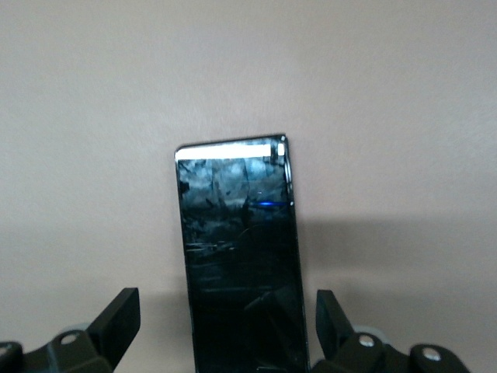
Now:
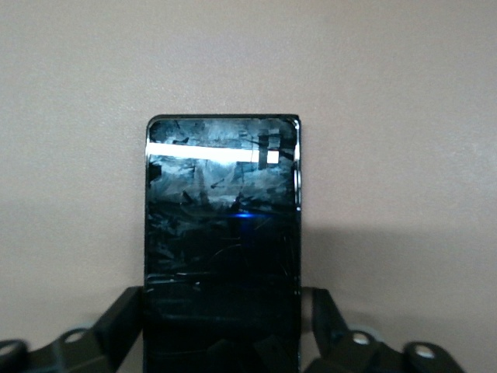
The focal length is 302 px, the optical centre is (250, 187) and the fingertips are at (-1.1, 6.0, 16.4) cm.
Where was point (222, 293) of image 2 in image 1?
[243, 270]
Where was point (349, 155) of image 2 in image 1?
[334, 157]
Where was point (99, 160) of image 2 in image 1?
[142, 182]
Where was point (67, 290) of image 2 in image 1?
[130, 279]
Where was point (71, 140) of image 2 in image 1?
[120, 169]
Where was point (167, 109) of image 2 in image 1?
[187, 138]
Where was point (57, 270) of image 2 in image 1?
[120, 266]
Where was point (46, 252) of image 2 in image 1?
[111, 253]
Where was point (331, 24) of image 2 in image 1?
[304, 60]
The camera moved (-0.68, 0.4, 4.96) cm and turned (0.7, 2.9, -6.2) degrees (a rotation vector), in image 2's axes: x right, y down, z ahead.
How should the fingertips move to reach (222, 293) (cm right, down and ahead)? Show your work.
Same point in image 1: (243, 270)
Lens distortion: small
Without the rotation = (243, 270) rotated by (-0.7, -2.9, 6.2) degrees = (218, 272)
Disparity in y = 272 - 293 = -21 px
Pixels from centre = 272 - 187 = 85 px
Depth = (focal length × move down - pixels from centre × move ahead) / disparity = (302 × 0.4 - 85 × 4.96) / (-21) = (120.8 - 421.6) / (-21) = -300.8 / (-21) = 14.3 cm
Right of the camera = (x - centre x) × depth / focal length = (222 - 250) × 14.3 / 302 = -1.3 cm
Down from the camera = (y - centre y) × depth / focal length = (293 - 187) × 14.3 / 302 = 5.0 cm
From the fingertips = (right, down, depth) - fingertips = (-1.3, 5.0, 14.3) - (-1.1, 6.0, 16.4) = (-0.2, -1.0, -2.1) cm
If I closed now, would that point be between the fingertips? maybe
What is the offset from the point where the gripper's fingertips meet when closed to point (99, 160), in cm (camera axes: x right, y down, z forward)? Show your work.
Same point in image 1: (142, 182)
Lens distortion: small
Without the rotation = (142, 182) rotated by (-0.7, -2.9, 6.2) degrees = (126, 173)
Disparity in x = 126 - 99 = 27 px
Pixels from centre = 126 - 250 = -124 px
Depth = (focal length × move right - pixels from centre × move ahead) / disparity = (302 × (-0.68) - (-124) × 4.96) / 27 = (-205.36 - (-615.04)) / 27 = 409.68 / 27 = 15.2 cm
Right of the camera = (x - centre x) × depth / focal length = (99 - 250) × 15.2 / 302 = -7.6 cm
Down from the camera = (y - centre y) × depth / focal length = (160 - 187) × 15.2 / 302 = -1.4 cm
From the fingertips = (right, down, depth) - fingertips = (-7.6, -1.4, 15.2) - (-1.1, 6.0, 16.4) = (-6.5, -7.4, -1.2) cm
If I closed now, would that point be between the fingertips? no
